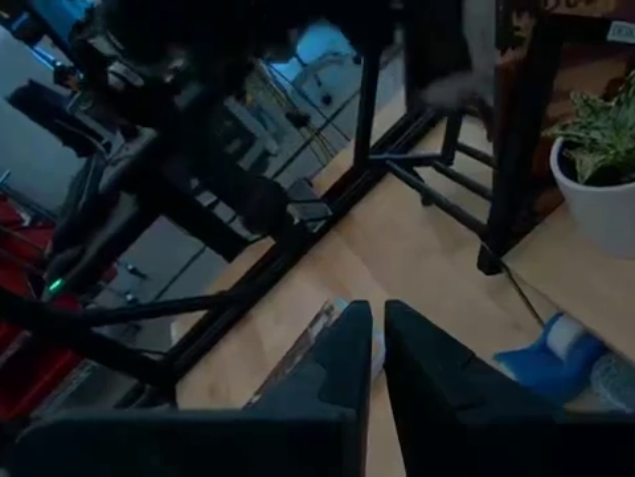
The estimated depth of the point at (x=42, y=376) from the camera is 220.3 cm.
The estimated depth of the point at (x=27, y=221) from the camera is 248.6 cm.
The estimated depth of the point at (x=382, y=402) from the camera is 50.2 cm.
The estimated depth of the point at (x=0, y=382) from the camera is 216.2 cm.
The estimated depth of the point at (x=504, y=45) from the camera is 29.0 cm.
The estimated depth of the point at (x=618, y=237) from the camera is 26.2 cm.
